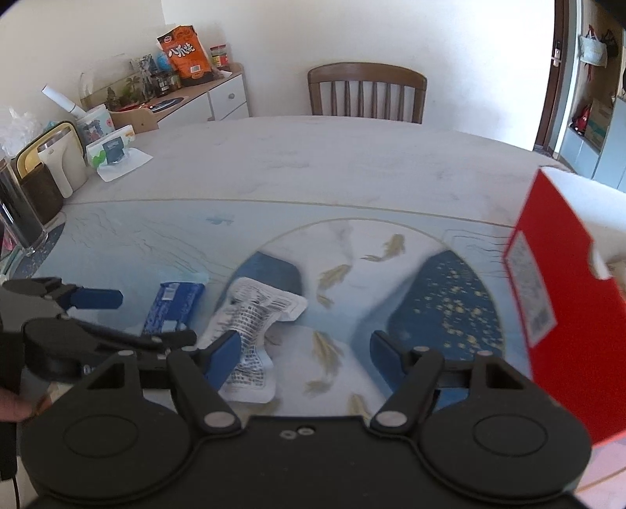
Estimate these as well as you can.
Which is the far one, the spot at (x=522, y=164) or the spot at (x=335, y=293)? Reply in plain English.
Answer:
Between the spot at (x=522, y=164) and the spot at (x=335, y=293), the more distant from the lens is the spot at (x=522, y=164).
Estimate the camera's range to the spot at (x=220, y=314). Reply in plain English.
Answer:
Along the camera's viewing axis, the spot at (x=220, y=314) is 8.9 inches out.
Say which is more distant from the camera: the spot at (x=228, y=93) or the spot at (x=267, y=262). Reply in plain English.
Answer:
For the spot at (x=228, y=93) versus the spot at (x=267, y=262), the deeper object is the spot at (x=228, y=93).
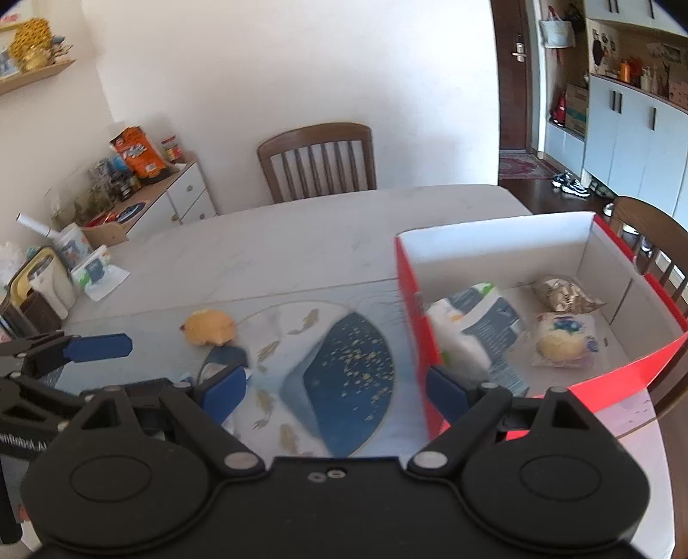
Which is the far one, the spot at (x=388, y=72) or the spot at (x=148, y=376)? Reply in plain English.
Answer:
Between the spot at (x=388, y=72) and the spot at (x=148, y=376), the more distant from the lens is the spot at (x=388, y=72).
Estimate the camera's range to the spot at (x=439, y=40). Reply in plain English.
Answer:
Along the camera's viewing axis, the spot at (x=439, y=40) is 33.8 inches out.
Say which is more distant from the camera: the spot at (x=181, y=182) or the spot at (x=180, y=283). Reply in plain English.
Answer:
For the spot at (x=181, y=182) versus the spot at (x=180, y=283), the deeper object is the spot at (x=181, y=182).
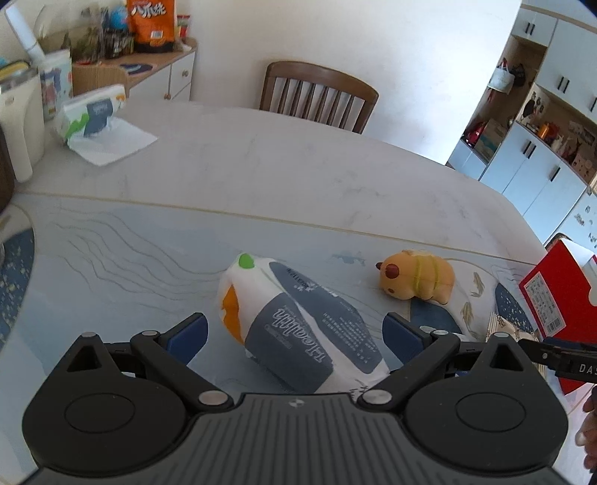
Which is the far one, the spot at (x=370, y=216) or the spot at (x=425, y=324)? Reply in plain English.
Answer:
Between the spot at (x=370, y=216) and the spot at (x=425, y=324), the more distant from the lens is the spot at (x=370, y=216).
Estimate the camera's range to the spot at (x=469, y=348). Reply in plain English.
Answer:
Along the camera's viewing axis, the spot at (x=469, y=348) is 3.2 inches out.
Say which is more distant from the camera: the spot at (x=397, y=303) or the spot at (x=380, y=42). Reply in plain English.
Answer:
For the spot at (x=397, y=303) versus the spot at (x=380, y=42), the deeper object is the spot at (x=380, y=42).
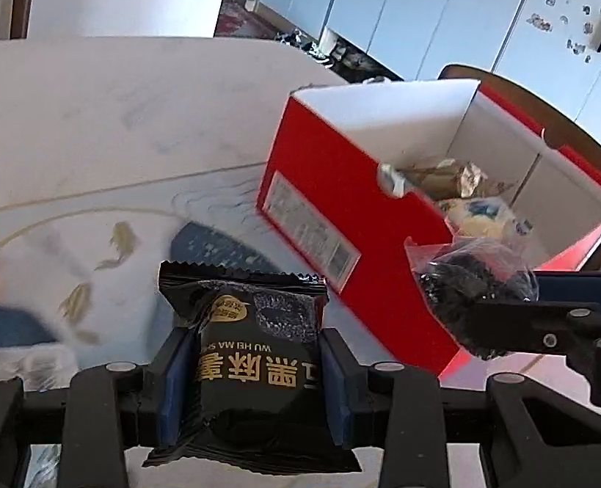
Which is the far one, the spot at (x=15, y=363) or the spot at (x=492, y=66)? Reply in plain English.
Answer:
Between the spot at (x=15, y=363) and the spot at (x=492, y=66), the more distant from the lens is the spot at (x=492, y=66).
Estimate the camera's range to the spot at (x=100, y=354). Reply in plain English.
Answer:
Along the camera's viewing axis, the spot at (x=100, y=354) is 12.0 inches out.
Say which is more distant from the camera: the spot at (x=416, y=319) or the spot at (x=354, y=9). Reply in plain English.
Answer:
For the spot at (x=416, y=319) versus the spot at (x=354, y=9), the deeper object is the spot at (x=354, y=9).
